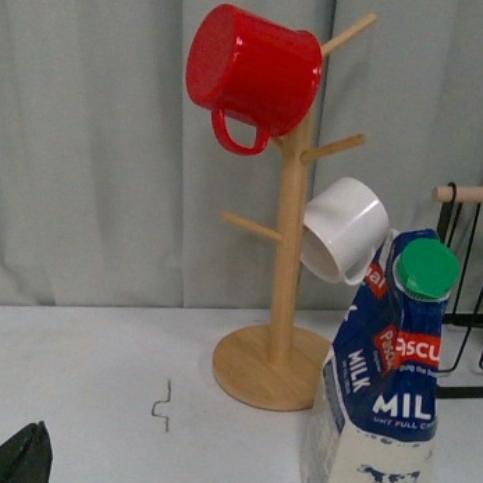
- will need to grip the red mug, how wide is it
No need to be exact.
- The red mug measures 9 cm across.
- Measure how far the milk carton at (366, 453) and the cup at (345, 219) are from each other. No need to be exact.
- From the milk carton at (366, 453) to the cup at (345, 219) it is 21 cm.
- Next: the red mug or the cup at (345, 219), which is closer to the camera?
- For the red mug versus the cup at (345, 219), closer to the camera is the red mug.
